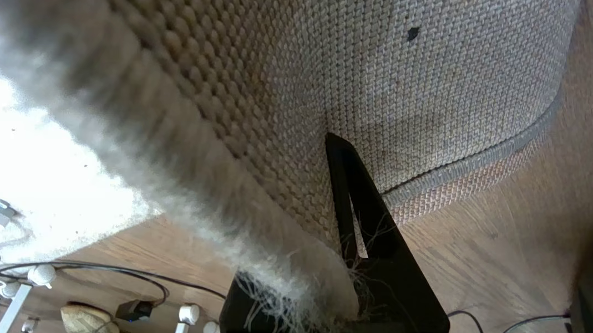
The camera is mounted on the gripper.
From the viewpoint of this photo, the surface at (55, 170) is 17 in away.
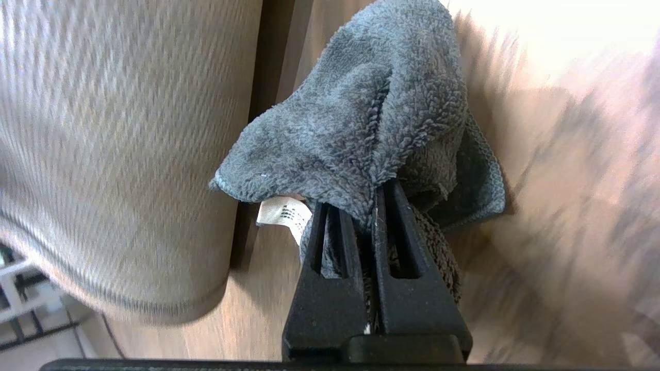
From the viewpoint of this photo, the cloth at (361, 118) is 4 in away.
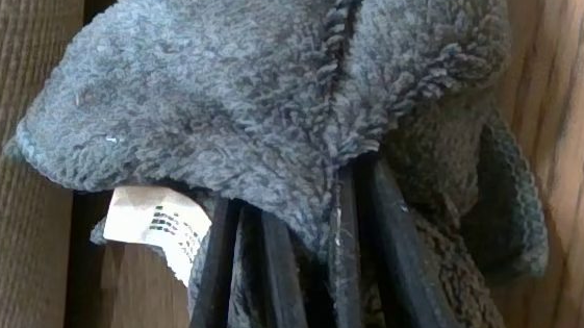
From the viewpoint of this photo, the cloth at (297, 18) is 4 in away.
